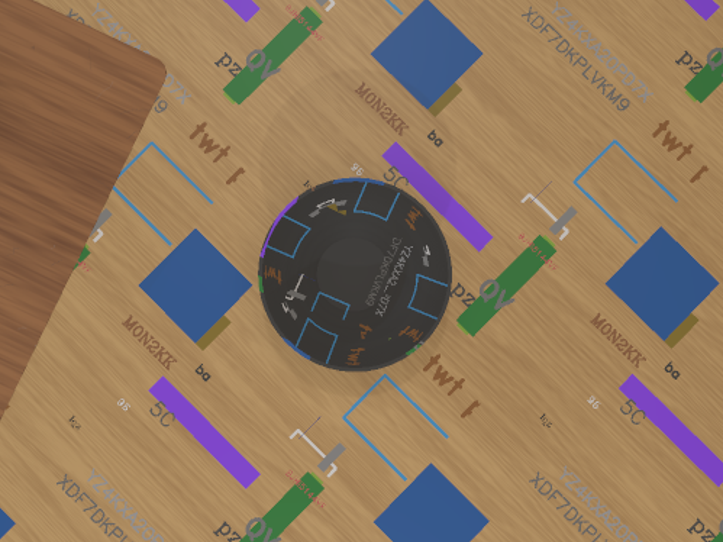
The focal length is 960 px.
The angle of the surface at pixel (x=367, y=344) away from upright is 38 deg.
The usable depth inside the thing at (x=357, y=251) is 4 cm.
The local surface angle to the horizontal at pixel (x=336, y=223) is 47 deg.
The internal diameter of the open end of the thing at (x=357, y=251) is 11 cm.
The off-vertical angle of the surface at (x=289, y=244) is 37 deg.
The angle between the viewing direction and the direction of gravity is 2 deg.
